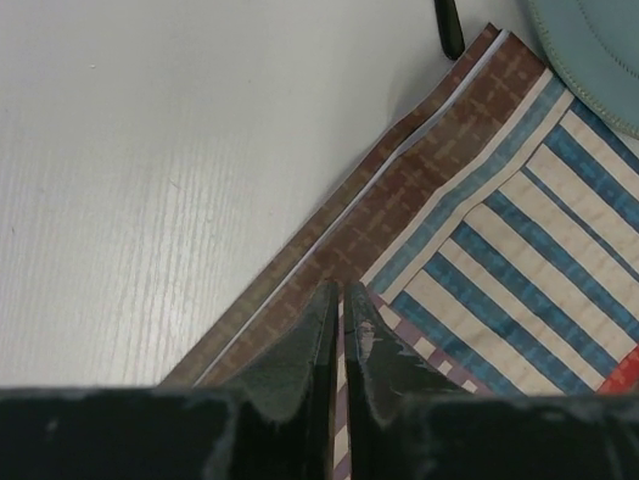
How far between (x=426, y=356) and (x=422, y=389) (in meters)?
0.202

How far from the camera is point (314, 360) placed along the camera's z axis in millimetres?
90

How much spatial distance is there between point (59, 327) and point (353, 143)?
0.550ft

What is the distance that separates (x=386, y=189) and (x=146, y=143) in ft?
0.382

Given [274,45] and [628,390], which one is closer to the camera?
[274,45]

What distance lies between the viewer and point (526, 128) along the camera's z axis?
0.818ft

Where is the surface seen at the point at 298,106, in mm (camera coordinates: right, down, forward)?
(-10, -64, 253)

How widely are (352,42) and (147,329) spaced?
0.172 meters

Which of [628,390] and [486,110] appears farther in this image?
[628,390]

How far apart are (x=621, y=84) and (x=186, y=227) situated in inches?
8.76

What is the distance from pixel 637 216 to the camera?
25.8 centimetres

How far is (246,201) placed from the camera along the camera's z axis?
0.258 meters

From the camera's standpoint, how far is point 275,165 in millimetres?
256

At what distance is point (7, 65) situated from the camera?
0.242 metres

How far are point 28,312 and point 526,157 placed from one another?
0.252 m

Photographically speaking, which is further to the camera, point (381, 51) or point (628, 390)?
point (628, 390)

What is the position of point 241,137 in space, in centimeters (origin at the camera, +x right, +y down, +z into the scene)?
(-3.7, -4.9, 25.3)

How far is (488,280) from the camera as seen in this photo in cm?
26.7

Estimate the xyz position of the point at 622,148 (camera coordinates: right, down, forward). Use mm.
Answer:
(151, -46, 252)

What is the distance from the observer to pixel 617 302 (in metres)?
0.270

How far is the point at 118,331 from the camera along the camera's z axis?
26.2 cm
